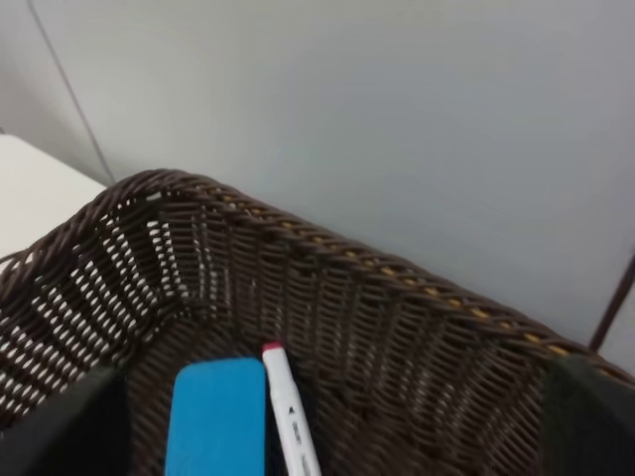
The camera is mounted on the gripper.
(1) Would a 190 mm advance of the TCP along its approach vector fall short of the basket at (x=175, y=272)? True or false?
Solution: true
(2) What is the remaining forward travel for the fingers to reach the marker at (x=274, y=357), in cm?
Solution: It's 21.2 cm.
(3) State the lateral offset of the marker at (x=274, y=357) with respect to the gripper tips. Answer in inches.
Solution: 1.2 in left, roughly.
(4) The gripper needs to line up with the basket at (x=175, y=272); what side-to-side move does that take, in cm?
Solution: Maybe 10.6 cm left.
